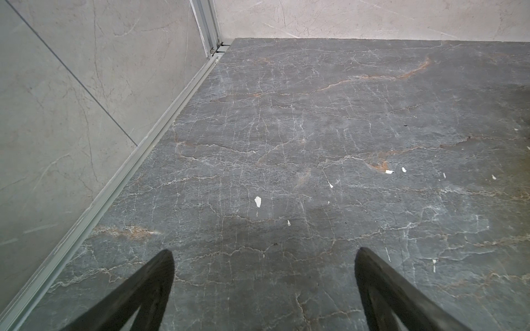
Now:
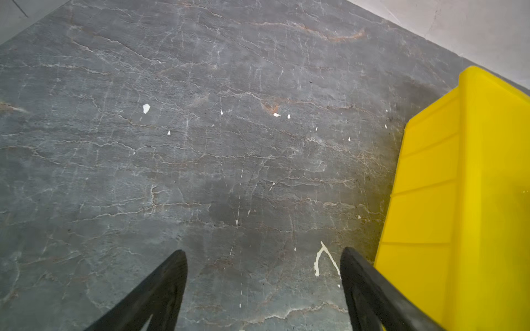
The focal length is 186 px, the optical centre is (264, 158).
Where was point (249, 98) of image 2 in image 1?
[352, 162]
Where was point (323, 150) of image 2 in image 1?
[469, 199]
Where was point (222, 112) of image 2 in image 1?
[331, 185]
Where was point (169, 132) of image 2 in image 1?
[289, 222]
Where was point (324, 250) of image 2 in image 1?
out of view
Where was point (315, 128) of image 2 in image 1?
[442, 175]
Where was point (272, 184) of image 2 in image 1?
[433, 262]
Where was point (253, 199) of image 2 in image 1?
[421, 289]
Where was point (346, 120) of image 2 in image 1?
[473, 155]
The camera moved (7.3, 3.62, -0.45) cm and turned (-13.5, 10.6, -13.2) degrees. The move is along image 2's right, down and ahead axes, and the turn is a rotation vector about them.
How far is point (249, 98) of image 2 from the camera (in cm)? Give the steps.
Match in image 1: (352, 162)
Lens distortion: small
Corrected for the turn = (352, 162) rotated by (13.5, -10.6, 13.2) degrees = (316, 134)
Shift in x = 316 - 249 = 67 px
Pixels from centre = 316 - 264 = 52 px
Depth = (focal length * move right - pixels from centre * move ahead) / shift = (186 * 7.3 - 52 * (-0.45)) / 67 = (1357.8 - (-23.4)) / 67 = 1381.2 / 67 = 20.6 cm
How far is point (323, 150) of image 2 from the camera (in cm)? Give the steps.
Match in image 1: (469, 199)
Lens distortion: small
Corrected for the turn = (469, 199) rotated by (13.5, -10.6, 13.2) degrees = (392, 185)
Shift in x = 392 - 323 = 69 px
Pixels from centre = 392 - 264 = 128 px
Depth = (focal length * move right - pixels from centre * move ahead) / shift = (186 * 7.3 - 128 * (-0.45)) / 69 = (1357.8 - (-57.6)) / 69 = 1415.4 / 69 = 20.5 cm
